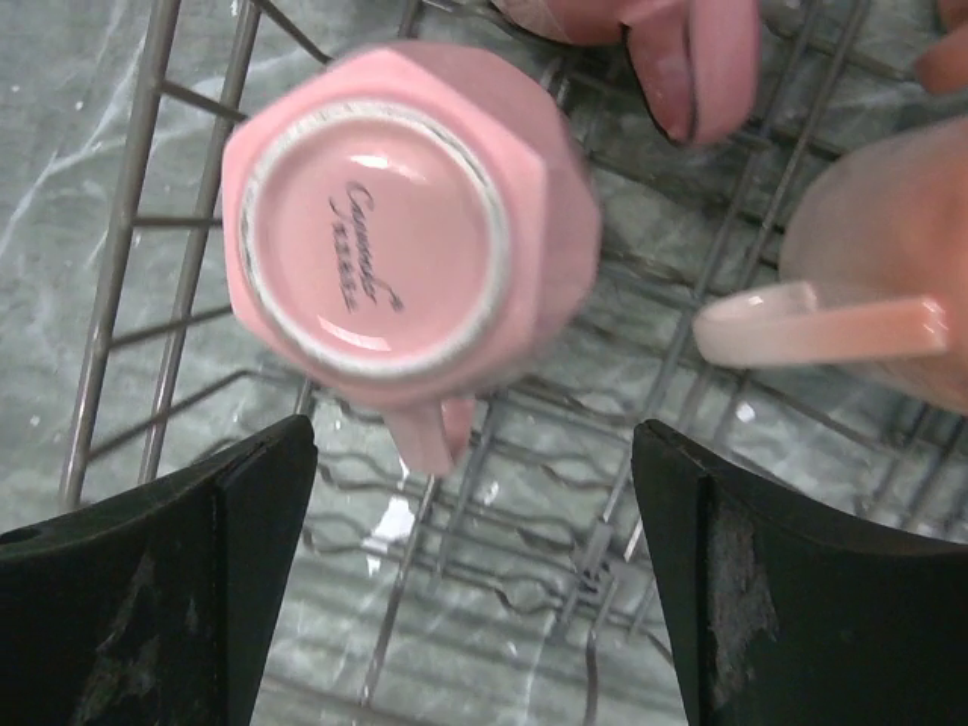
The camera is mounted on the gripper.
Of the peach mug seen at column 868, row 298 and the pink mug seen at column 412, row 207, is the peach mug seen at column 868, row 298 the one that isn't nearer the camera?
yes
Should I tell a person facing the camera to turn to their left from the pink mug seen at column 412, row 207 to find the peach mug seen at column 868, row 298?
yes
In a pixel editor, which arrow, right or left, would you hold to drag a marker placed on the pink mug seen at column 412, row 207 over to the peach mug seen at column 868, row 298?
right
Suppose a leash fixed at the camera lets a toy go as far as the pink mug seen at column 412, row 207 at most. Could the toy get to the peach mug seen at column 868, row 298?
no
